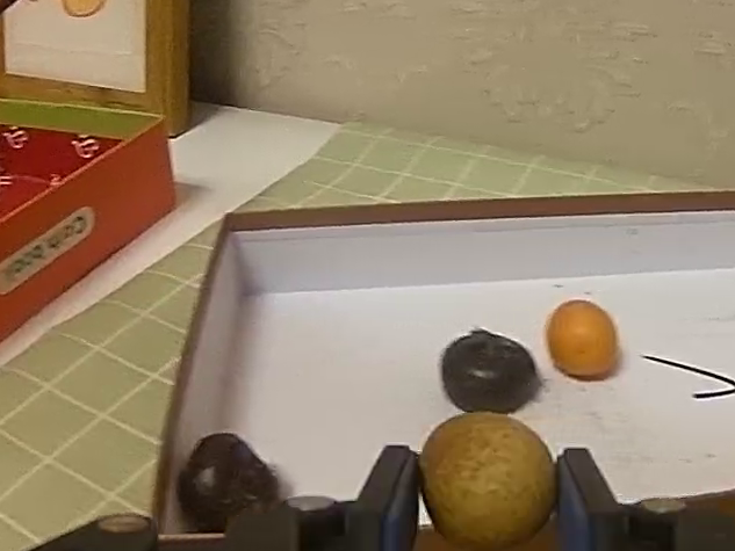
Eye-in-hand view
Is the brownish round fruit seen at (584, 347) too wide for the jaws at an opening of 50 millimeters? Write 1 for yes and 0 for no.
0

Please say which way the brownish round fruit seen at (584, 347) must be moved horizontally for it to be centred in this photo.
left

